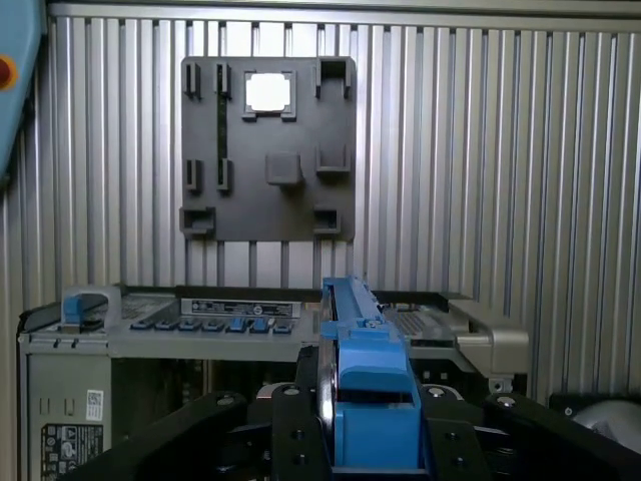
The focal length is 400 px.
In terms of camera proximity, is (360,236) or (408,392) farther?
(360,236)

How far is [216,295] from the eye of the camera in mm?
464

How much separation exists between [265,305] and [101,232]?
21.9cm

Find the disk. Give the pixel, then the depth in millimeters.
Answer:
(363, 350), 111 millimeters

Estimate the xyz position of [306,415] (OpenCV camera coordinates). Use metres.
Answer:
(-0.003, 0.042, 0.099)

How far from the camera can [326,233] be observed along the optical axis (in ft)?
1.53

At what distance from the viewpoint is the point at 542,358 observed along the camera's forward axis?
50.1 centimetres

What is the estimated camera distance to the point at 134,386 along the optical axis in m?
0.37

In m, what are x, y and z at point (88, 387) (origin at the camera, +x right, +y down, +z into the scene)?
(-0.190, 0.116, 0.323)

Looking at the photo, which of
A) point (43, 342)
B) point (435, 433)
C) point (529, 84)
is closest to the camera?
point (435, 433)

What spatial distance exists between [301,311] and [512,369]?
0.22 m

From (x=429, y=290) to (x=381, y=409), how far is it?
1.319ft

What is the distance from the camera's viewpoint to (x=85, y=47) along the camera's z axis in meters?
0.47

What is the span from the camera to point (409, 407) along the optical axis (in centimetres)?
10.3

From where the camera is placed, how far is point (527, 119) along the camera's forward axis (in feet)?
1.58

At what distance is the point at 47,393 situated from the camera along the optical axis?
32.1cm

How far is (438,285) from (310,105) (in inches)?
10.42

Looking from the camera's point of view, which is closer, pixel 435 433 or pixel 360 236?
pixel 435 433
